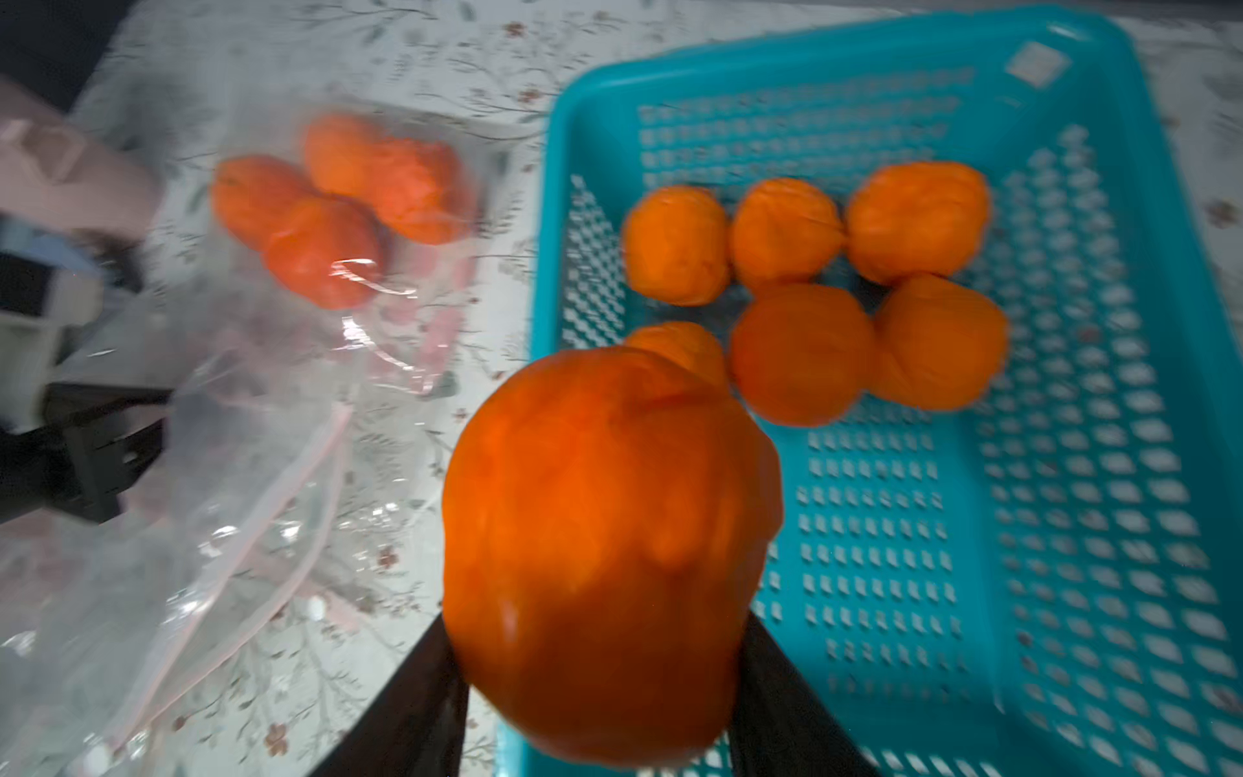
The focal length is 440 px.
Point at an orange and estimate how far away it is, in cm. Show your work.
Pixel: (917, 214)
Opposite edges: (908, 164), (926, 272)
Apparent size = √((926 - 908)² + (272 - 164)²) = 109 px
True size ≈ 5.8 cm
Depth = focal length · true size / apparent size = 440 · 5.8 / 109 = 23.4 cm
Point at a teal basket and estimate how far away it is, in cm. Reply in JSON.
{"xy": [999, 597], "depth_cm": 22.4}
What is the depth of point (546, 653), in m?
0.07
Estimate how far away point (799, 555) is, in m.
0.25
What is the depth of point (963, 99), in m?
0.24
